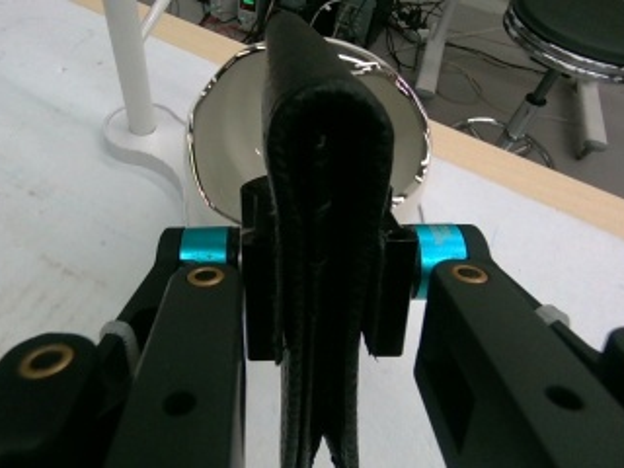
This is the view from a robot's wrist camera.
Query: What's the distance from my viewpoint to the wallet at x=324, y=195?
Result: Its depth is about 0.072 metres.
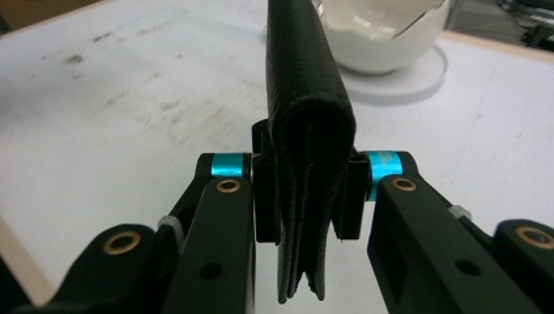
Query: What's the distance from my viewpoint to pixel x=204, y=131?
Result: Its depth is about 0.294 metres.
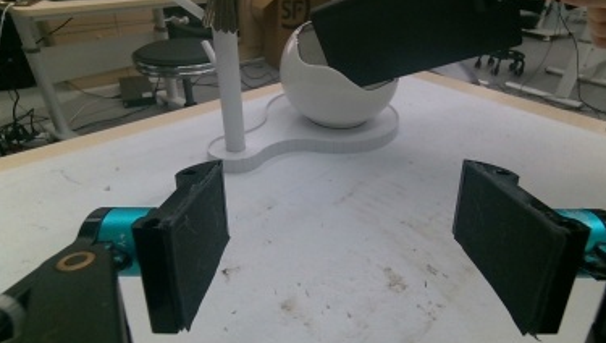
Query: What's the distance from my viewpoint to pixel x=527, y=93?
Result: Its depth is about 2.424 metres.
